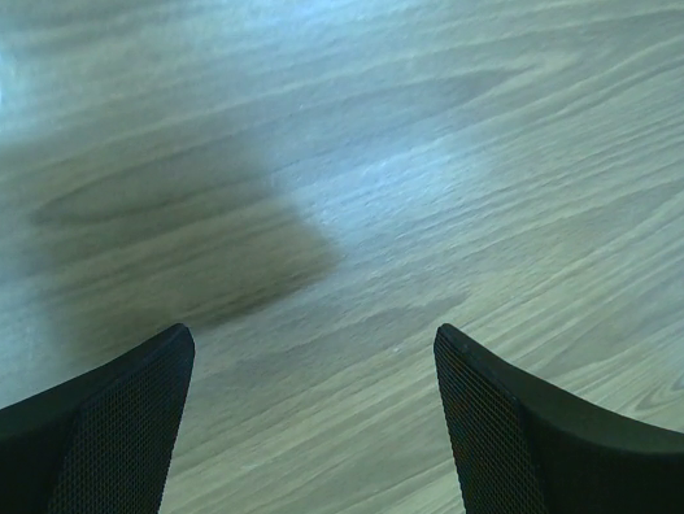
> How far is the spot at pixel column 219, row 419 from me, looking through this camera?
around 17.7 centimetres
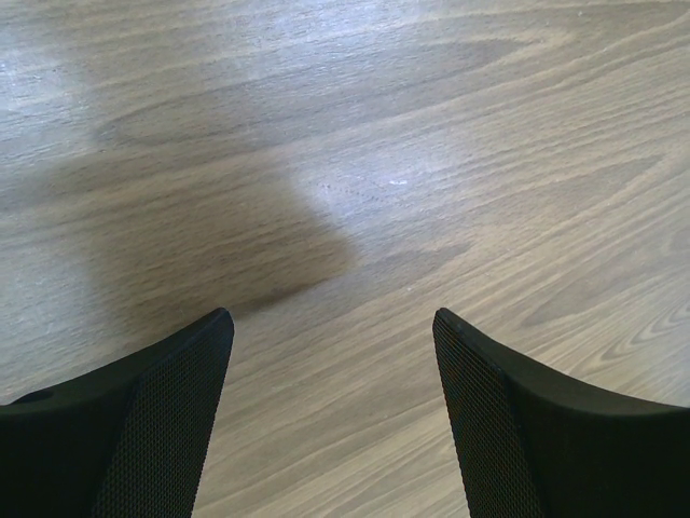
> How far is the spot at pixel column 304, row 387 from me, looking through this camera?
around 18.7 centimetres
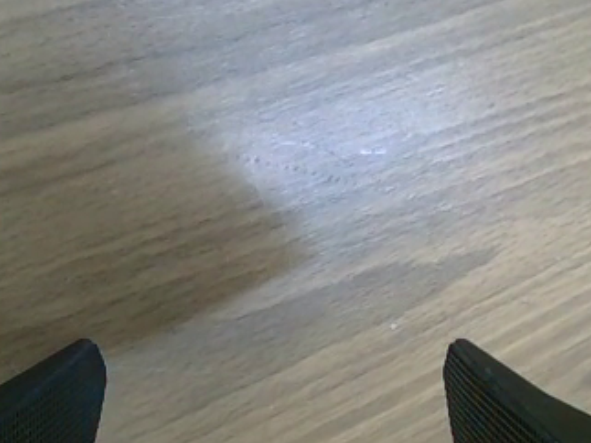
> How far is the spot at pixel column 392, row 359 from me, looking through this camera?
around 19.7 centimetres
